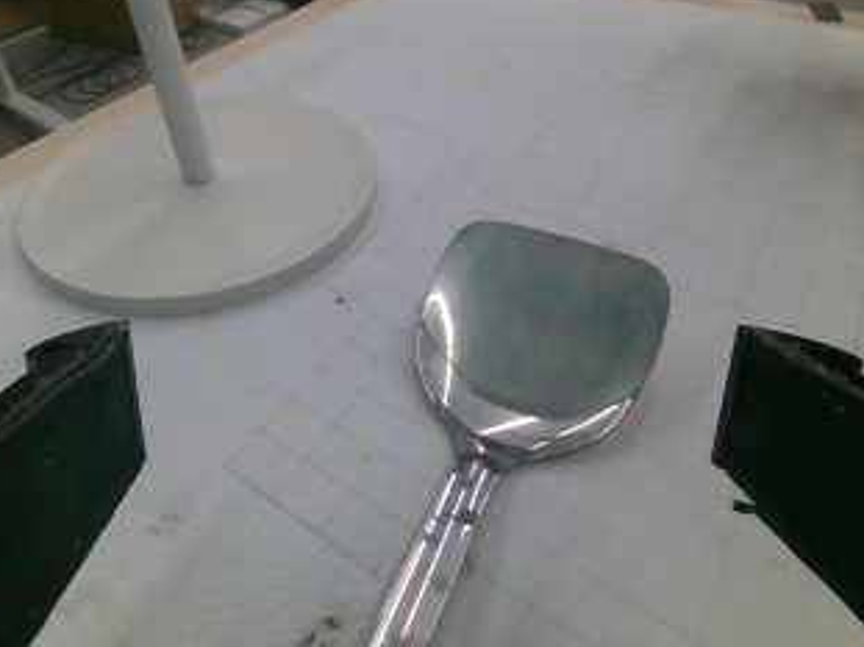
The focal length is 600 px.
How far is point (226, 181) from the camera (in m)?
0.354
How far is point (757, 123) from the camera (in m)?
0.398
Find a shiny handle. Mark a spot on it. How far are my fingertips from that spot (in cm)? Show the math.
Where the fingertips would meet: at (422, 346), depth ≈ 11.2 cm
Shiny handle: at (418, 598), depth ≈ 19.6 cm
Forward = object depth − fingertip depth = 19.6 − 11.2 = 8.4 cm
Right of the fingertips ≈ 0.7 cm
Down from the fingertips ≈ 8.7 cm
Total distance = √(forward² + right² + down²) = √(8.4² + 0.7² + 8.7²) = 12.1 cm
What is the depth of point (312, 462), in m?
0.234
